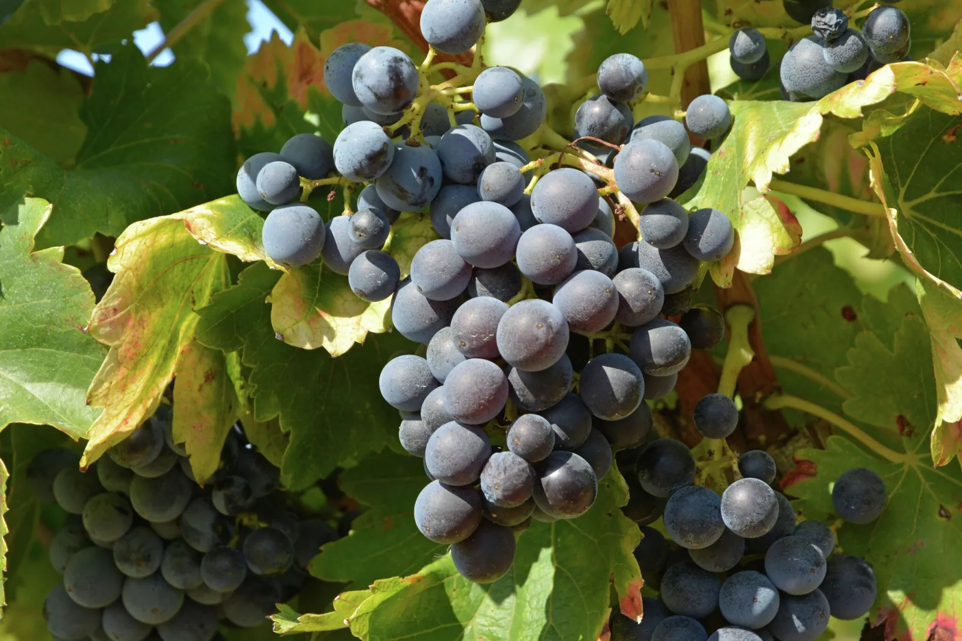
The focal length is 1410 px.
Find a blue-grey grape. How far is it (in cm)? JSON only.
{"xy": [485, 234], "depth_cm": 28.8}
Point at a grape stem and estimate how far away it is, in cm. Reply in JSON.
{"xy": [841, 425], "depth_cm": 37.5}
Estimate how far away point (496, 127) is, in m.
0.313
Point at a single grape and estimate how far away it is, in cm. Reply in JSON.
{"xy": [532, 335], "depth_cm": 27.8}
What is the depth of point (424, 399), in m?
0.302
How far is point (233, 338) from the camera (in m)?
0.345
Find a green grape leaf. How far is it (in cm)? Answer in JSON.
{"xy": [147, 321], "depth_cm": 32.7}
